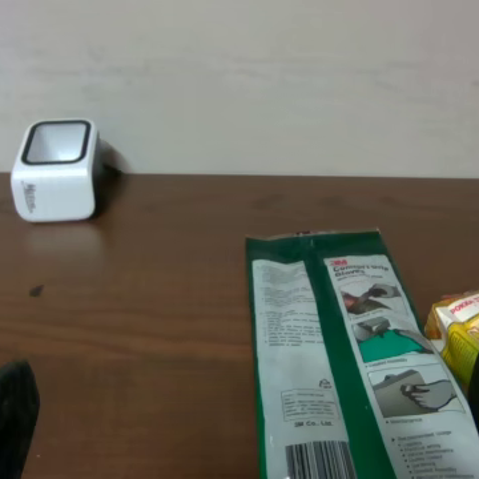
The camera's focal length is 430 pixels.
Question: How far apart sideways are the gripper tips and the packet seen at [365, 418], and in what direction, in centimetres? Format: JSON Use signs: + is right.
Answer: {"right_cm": 7.3}

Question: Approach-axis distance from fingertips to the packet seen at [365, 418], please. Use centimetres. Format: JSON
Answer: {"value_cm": 12.1}

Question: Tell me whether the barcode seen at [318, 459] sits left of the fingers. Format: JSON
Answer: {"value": false}

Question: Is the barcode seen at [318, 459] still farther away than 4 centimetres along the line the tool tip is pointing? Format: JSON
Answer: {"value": true}

